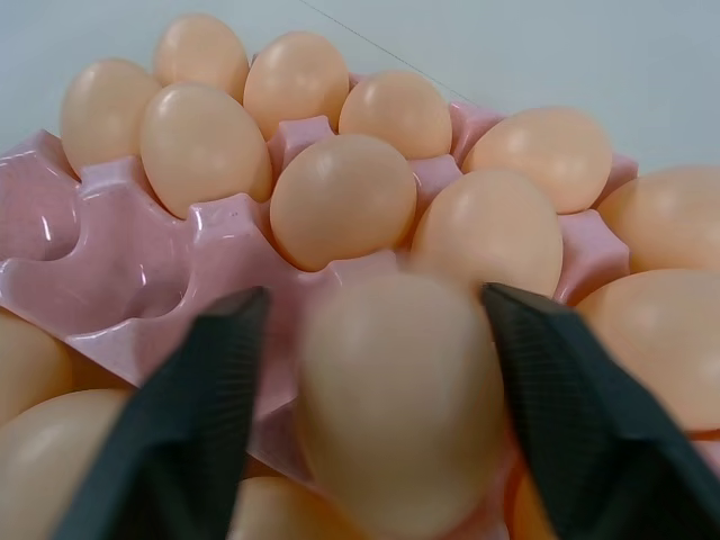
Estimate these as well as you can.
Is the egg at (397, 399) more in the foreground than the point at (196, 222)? Yep.
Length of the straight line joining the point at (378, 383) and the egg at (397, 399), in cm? That's roughly 0.4 cm.
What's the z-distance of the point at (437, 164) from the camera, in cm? 13.0 cm from the camera.
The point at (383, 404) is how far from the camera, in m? The camera is 0.073 m from the point at (383, 404).
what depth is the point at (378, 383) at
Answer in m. Around 0.075 m.
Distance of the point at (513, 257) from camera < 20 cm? Yep.
